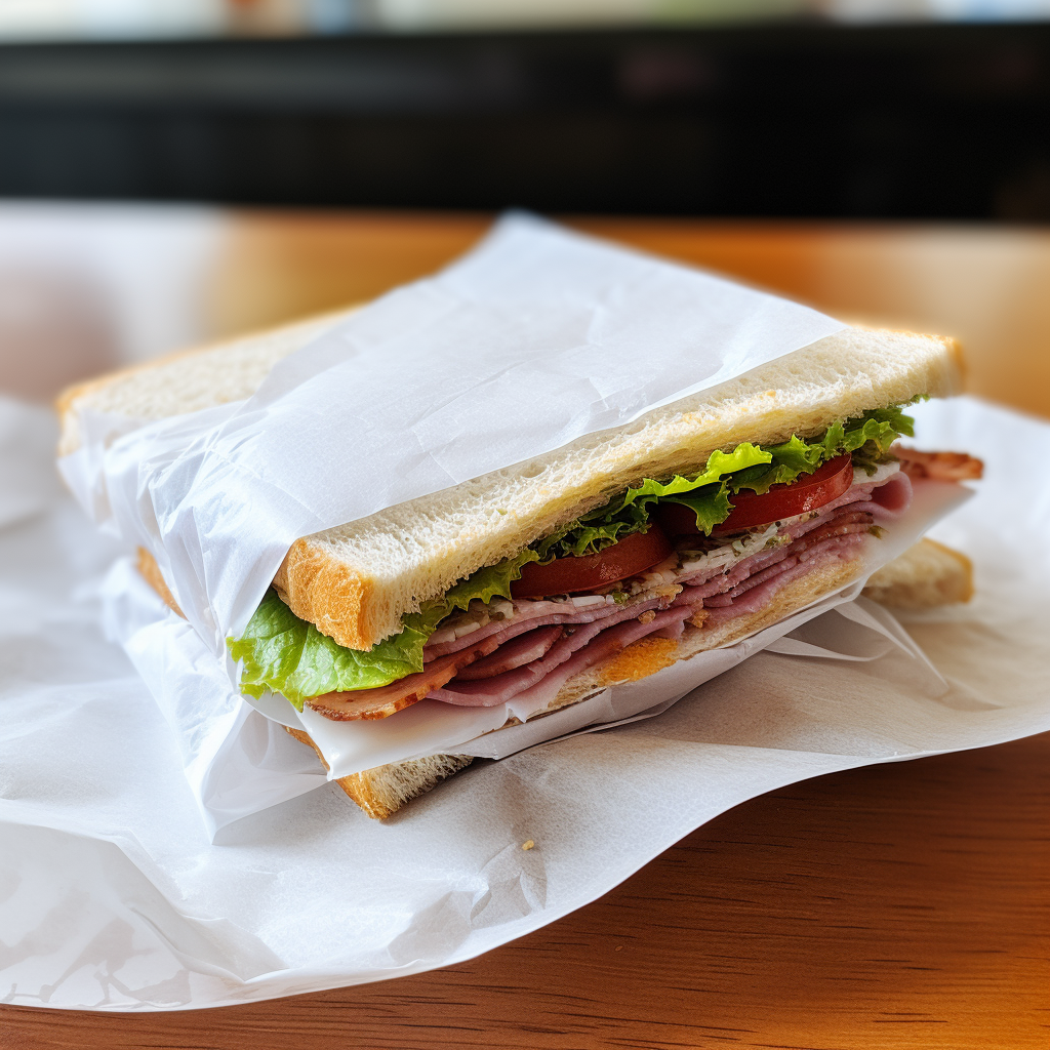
Operator: From this vantage point, how far off is the sandwich at [580, 540]? [centimeters]
Robot: 25.3 cm
Operator: How far away does the bottom bread slice at [655, 653] sit from the point where this was shot? [centimeters]
Robot: 26.0 cm
Operator: What depth would a depth sensor at the camera report for the top bread slice at [530, 488]? [centimeters]
Robot: 25.2 cm
Operator: Between pixel [654, 788] and pixel [1049, 615], how much farther out is the latter? [centimeters]
Robot: 5.3 cm
Operator: Range to the sliced ham at [609, 623]? [centimeters]
Robot: 25.9 cm
Operator: What is the depth value of the red tomato slice at [769, 500]? [centimeters]
Robot: 26.4 cm
Operator: Tell me the distance from the camera to pixel [754, 739]. [centimeters]
Robot: 24.8 cm
Operator: Let me know the depth of pixel [432, 853]. [centimeters]
Robot: 23.5 cm
